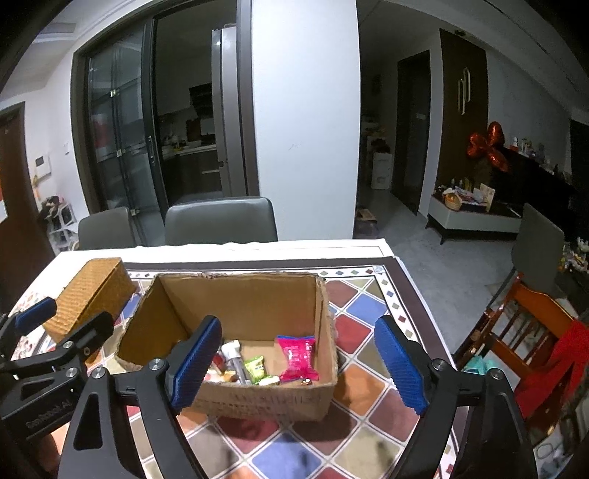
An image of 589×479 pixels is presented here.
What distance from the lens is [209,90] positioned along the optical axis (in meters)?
2.551

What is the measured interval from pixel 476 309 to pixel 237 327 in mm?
1718

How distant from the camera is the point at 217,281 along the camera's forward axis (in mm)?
286

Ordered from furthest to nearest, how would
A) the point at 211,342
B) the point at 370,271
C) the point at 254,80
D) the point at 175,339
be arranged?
the point at 254,80 > the point at 370,271 > the point at 175,339 > the point at 211,342

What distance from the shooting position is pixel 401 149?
2820 millimetres

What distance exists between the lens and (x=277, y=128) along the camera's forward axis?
1124mm

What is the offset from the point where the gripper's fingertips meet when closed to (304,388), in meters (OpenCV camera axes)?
(0.005, 0.073, 0.032)

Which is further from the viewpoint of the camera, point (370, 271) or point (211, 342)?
point (370, 271)

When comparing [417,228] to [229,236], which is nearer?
[229,236]

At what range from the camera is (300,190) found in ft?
4.390

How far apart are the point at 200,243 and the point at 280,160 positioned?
2.575 ft

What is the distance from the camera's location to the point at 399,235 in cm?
215.4

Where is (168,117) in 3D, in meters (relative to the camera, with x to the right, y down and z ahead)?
(-2.135, -2.238, 2.785)

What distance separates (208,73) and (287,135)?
264.3 cm

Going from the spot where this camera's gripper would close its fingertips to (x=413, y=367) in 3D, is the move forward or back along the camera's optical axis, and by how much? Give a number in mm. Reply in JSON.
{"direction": "back", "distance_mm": 58}

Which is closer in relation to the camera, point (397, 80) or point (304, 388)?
point (304, 388)

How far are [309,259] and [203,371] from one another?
1.630ft

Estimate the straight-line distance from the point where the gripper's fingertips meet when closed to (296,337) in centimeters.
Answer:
24.1

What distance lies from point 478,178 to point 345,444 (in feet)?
9.022

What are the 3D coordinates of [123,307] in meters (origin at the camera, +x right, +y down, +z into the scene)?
(-0.420, 0.130, 0.419)

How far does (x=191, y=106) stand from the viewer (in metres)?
2.715

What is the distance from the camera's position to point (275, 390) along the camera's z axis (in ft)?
0.537

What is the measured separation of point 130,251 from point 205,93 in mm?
3191

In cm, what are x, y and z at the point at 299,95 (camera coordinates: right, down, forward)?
(1.0, -85.5, 101.9)

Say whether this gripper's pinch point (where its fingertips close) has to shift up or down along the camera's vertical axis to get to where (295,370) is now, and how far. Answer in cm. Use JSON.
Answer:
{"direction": "down", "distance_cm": 12.5}

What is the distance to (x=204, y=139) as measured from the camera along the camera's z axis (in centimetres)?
308.3

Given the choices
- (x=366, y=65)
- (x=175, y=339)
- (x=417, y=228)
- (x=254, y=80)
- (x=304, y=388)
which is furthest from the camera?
(x=366, y=65)
